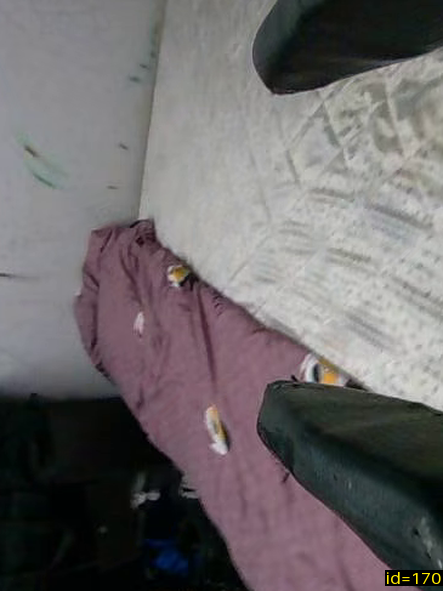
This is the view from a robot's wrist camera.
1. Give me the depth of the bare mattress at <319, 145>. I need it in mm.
682 mm
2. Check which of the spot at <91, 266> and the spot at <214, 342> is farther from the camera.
The spot at <91, 266>
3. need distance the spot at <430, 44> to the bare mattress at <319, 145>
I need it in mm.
630 mm
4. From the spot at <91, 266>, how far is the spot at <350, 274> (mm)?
912 mm
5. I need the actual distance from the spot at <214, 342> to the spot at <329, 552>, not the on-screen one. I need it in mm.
399 mm
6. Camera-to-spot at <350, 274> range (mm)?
631 mm
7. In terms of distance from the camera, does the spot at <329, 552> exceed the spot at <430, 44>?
Yes
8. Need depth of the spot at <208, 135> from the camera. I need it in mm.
1008 mm
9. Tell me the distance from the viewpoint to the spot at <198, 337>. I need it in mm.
972 mm
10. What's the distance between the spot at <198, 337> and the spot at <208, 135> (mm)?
418 mm
